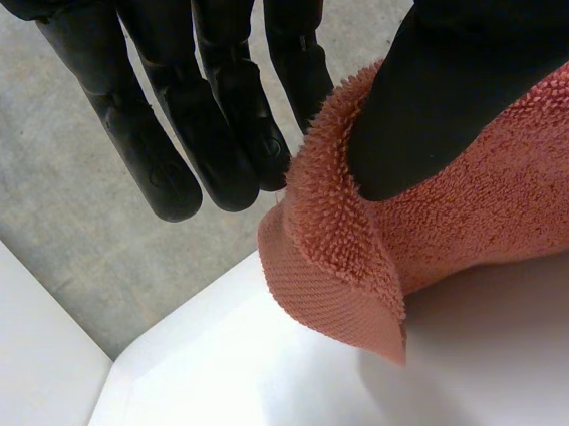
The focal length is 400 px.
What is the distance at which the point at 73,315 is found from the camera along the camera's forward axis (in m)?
0.603

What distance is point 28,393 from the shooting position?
1.405 ft

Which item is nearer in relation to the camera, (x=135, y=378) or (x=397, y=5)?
(x=135, y=378)

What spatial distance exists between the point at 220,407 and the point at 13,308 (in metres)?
0.336

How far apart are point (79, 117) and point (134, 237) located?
7.59 inches

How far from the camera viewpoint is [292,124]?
63.4cm

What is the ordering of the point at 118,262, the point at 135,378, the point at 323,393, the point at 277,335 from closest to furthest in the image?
the point at 323,393, the point at 277,335, the point at 135,378, the point at 118,262

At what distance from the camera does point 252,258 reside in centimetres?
61.4

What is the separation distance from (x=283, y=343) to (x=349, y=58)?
47.7 centimetres

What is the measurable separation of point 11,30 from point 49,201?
0.788 ft

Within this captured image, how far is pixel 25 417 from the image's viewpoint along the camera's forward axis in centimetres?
40.5

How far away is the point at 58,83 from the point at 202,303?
378 mm

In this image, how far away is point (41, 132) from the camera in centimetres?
55.8

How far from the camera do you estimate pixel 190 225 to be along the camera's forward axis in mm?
623

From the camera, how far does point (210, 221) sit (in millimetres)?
629

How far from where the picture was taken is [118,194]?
59.3cm

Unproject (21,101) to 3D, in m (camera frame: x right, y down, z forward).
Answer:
(-0.371, -0.157, 0.547)

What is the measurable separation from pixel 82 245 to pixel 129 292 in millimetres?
102

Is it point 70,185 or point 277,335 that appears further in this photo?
point 70,185

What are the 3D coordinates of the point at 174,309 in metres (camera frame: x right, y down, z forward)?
(-0.179, 0.156, 0.635)

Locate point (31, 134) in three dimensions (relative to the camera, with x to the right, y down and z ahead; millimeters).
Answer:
(-363, -112, 556)

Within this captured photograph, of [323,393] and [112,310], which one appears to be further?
[112,310]

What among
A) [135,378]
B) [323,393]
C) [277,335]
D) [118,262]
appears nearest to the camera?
[323,393]
